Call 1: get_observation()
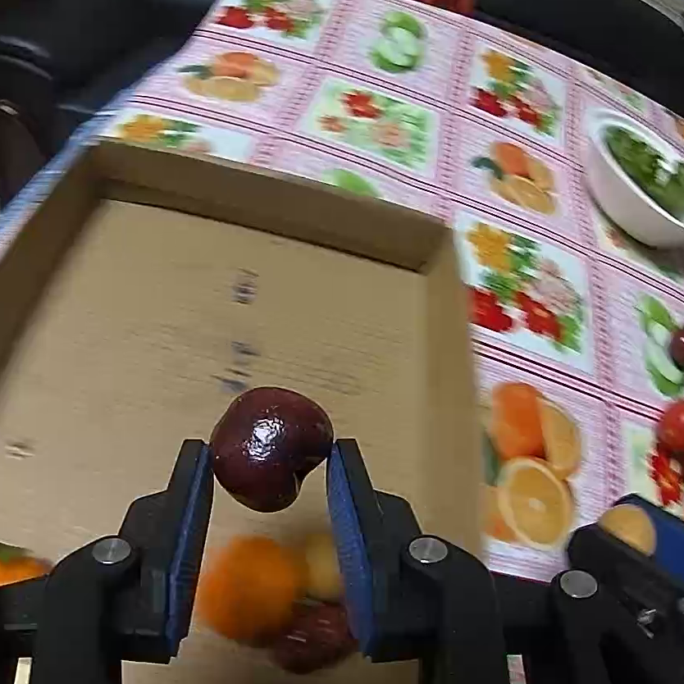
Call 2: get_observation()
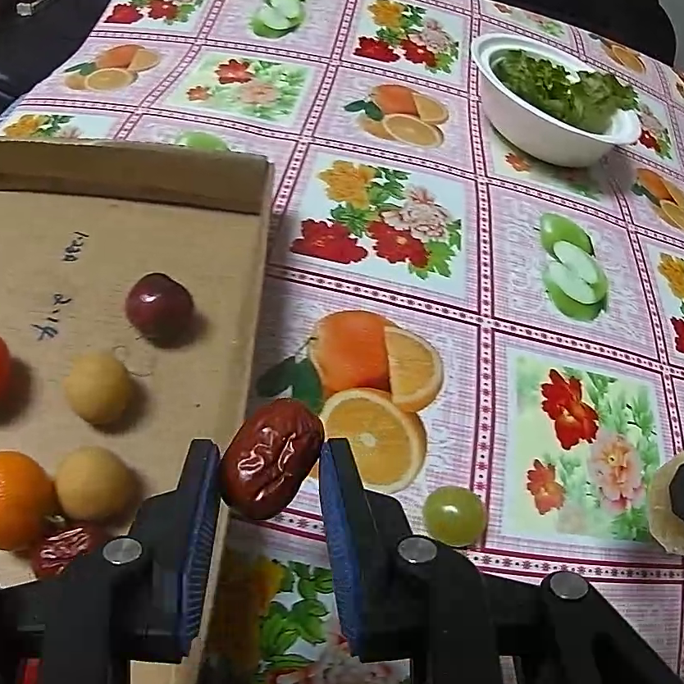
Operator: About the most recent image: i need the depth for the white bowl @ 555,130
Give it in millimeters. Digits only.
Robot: 284
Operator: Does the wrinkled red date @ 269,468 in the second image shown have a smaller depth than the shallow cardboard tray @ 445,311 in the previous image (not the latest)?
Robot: Yes.
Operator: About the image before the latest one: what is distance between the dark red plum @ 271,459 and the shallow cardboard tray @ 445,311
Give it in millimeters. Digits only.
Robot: 158
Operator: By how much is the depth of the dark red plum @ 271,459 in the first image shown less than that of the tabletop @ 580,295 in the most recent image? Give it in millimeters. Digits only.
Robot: 145
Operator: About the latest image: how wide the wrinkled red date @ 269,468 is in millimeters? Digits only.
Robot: 19
